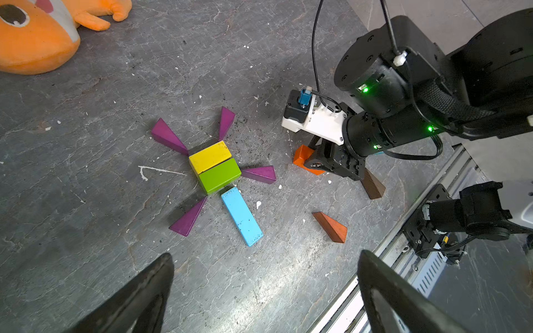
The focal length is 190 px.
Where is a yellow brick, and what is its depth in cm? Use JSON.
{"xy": [215, 154], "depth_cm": 29.4}
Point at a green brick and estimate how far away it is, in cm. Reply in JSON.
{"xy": [223, 174], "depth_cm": 28.7}
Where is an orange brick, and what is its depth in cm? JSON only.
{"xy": [304, 151], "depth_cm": 35.4}
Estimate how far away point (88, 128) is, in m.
0.28
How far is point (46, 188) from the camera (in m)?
0.24
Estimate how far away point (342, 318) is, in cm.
30.6
